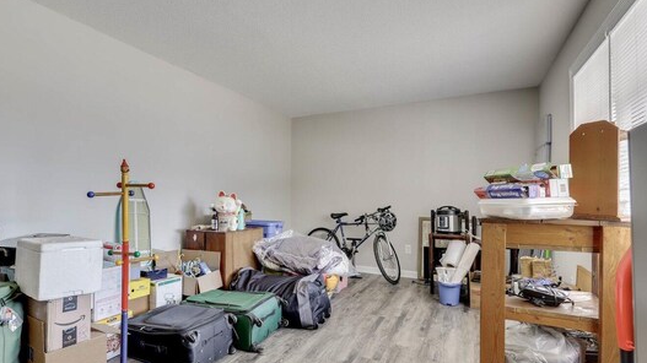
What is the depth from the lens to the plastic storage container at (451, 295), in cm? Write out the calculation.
Edges: (449, 283), (449, 306)
Physical size across the line of sight ~ 24.3 cm
Size in pixels = 306 - 283 = 23 px
Focal length ~ 350 px
Distance = focal length * physical size / size in pixels = 350 * 24.3 / 23 = 369.8 cm
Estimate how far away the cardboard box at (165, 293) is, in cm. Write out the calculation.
Edges: (169, 274), (169, 304)
Physical size across the line of sight ~ 25.7 cm
Size in pixels = 304 - 274 = 30 px
Distance = focal length * physical size / size in pixels = 350 * 25.7 / 30 = 299.8 cm
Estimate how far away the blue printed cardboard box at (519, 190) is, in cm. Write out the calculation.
Edges: (484, 190), (545, 190)
Physical size across the line of sight ~ 24.0 cm
Size in pixels = 545 - 484 = 61 px
Distance = focal length * physical size / size in pixels = 350 * 24.0 / 61 = 137.7 cm
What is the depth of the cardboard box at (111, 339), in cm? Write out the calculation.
Edges: (108, 317), (108, 360)
Physical size across the line of sight ~ 29.7 cm
Size in pixels = 360 - 317 = 43 px
Distance = focal length * physical size / size in pixels = 350 * 29.7 / 43 = 241.7 cm
